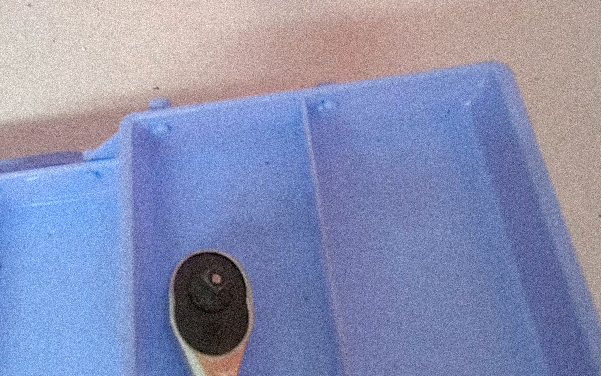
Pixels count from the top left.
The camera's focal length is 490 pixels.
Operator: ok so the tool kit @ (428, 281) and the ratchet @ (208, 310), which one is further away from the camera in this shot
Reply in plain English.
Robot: Comparing how far the tool kit @ (428, 281) and the ratchet @ (208, 310) are from the camera, the farther is the tool kit.
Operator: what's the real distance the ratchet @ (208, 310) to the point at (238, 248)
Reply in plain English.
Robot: Taking depth into account, the ratchet @ (208, 310) and the point at (238, 248) are 3.0 centimetres apart.
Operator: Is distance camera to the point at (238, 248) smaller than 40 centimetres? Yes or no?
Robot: yes
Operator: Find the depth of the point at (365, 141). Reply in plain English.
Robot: The distance between the camera and the point at (365, 141) comes out to 18.5 centimetres.
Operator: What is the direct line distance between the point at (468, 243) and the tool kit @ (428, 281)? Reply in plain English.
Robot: A string stretched from the point at (468, 243) to the tool kit @ (428, 281) would measure 1.8 centimetres.
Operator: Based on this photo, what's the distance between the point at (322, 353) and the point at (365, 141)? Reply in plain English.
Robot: From the point at (322, 353) to the point at (365, 141) it is 7.1 centimetres.
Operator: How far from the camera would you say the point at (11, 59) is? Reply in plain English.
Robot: The camera sees the point at (11, 59) at a depth of 31.7 centimetres.
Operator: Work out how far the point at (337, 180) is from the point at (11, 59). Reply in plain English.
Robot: A string stretched from the point at (337, 180) to the point at (11, 59) would measure 27.4 centimetres.
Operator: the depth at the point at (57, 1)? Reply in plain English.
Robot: The camera is separated from the point at (57, 1) by 33.6 centimetres.
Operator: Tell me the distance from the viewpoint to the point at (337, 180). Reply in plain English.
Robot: The point at (337, 180) is at a depth of 17.9 centimetres.
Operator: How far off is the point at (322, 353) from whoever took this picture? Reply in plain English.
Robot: The point at (322, 353) is at a depth of 15.7 centimetres.
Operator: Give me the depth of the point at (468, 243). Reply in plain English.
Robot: The point at (468, 243) has a depth from the camera of 17.6 centimetres.
